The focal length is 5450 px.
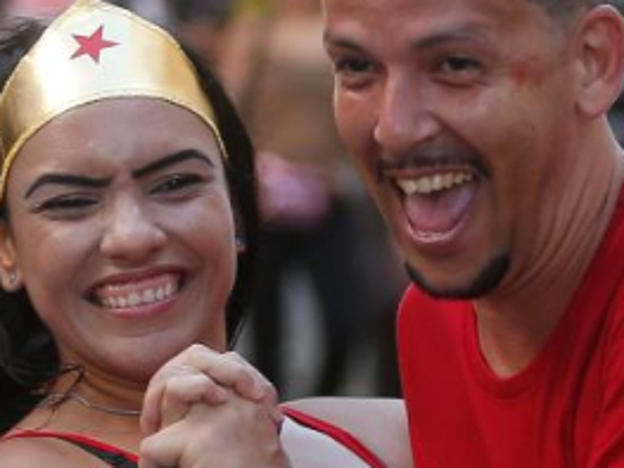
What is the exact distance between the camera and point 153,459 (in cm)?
519

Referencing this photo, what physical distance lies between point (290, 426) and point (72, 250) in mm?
477

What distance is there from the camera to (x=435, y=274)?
205 inches

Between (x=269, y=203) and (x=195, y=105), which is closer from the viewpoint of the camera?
(x=195, y=105)

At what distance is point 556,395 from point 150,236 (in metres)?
0.68

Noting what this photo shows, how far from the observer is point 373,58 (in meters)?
5.07

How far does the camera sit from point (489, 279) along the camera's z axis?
5.16 metres

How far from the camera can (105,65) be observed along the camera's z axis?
590 centimetres

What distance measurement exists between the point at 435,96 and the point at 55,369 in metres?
1.57

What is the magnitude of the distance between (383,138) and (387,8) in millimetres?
127

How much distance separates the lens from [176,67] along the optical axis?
603 centimetres

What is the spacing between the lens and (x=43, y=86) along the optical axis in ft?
19.3

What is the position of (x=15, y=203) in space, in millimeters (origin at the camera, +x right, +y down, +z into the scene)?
(-323, -34, 5944)

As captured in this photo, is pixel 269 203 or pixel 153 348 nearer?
pixel 153 348

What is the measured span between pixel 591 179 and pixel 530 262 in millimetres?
107

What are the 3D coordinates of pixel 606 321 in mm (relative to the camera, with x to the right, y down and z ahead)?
(277, 83, 5127)

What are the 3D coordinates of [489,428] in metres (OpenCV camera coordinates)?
(0.18, 0.19, 5.44)

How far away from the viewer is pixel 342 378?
20.2m

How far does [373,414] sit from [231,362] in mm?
1152

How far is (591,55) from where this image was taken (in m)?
5.18
